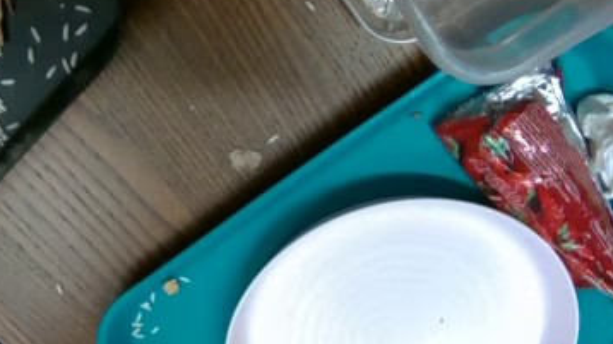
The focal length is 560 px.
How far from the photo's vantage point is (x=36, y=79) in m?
0.240

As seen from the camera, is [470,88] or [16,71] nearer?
[16,71]

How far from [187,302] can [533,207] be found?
17.8cm

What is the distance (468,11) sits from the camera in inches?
9.72

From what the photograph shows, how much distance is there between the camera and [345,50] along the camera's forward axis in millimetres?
253

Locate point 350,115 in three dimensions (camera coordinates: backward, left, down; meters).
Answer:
(-0.265, -0.020, -0.027)

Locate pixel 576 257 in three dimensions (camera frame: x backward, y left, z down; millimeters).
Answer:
(-270, -128, 41)

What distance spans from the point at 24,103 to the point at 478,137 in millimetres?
203

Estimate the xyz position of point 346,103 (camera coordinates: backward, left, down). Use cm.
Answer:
(-26.2, -1.9, -3.2)

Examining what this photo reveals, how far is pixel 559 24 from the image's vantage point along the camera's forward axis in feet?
0.513

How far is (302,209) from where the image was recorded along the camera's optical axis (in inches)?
10.91

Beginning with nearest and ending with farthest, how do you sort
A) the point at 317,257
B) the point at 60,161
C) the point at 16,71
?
the point at 16,71 < the point at 60,161 < the point at 317,257

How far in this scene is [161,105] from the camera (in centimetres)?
25.4

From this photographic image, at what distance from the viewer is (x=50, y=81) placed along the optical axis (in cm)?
24.1

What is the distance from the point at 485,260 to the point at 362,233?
0.068m

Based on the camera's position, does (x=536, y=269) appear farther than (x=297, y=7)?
Yes

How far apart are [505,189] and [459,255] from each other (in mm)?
49

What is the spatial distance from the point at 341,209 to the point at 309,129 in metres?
0.044

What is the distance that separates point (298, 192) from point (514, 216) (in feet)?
0.339

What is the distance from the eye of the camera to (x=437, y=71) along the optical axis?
260 mm

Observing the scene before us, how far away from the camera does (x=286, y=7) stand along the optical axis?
0.243m

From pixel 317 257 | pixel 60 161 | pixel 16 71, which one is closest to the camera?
pixel 16 71
